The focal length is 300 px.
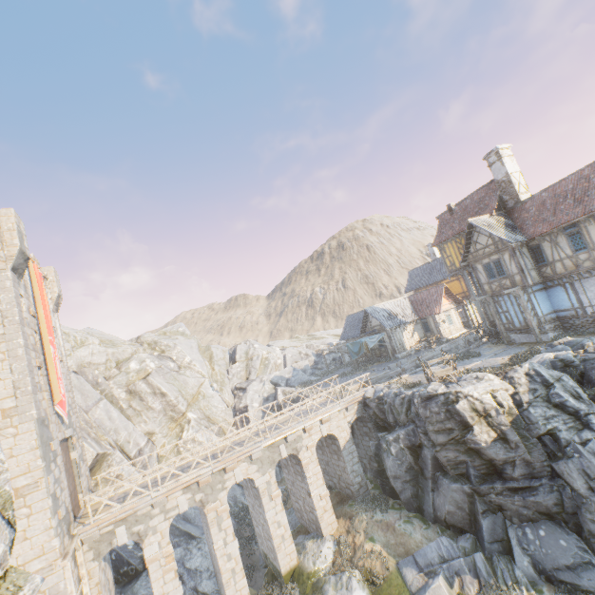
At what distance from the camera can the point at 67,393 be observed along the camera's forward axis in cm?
1874

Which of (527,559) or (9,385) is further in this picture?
(527,559)

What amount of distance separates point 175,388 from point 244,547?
53.9ft

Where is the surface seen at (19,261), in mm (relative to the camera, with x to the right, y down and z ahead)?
(-12638, -1608, 13871)

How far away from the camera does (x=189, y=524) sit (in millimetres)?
22326

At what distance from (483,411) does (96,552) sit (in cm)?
1932

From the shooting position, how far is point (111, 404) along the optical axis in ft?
91.6

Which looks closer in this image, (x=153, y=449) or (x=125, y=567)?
(x=125, y=567)

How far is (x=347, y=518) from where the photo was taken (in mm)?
19278

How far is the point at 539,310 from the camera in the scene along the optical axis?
2129cm

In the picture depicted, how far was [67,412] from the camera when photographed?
1629 cm

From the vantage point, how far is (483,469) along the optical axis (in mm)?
15218

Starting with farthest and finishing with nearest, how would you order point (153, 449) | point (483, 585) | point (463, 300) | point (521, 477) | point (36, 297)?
1. point (463, 300)
2. point (153, 449)
3. point (36, 297)
4. point (521, 477)
5. point (483, 585)

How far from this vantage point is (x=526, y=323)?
22.0m

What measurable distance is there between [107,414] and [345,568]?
21166mm

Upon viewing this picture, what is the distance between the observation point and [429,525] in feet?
55.4

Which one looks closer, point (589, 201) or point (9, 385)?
point (9, 385)

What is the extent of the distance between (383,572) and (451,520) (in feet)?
14.2

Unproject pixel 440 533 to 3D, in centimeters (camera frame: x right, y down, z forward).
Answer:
(757, 1250, 1616)

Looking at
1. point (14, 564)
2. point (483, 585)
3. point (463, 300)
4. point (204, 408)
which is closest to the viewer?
point (14, 564)

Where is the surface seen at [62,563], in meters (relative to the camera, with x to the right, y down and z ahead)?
(-8.76, 9.91, 11.45)

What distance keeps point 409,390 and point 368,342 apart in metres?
13.3

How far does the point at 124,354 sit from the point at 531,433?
35.4 metres
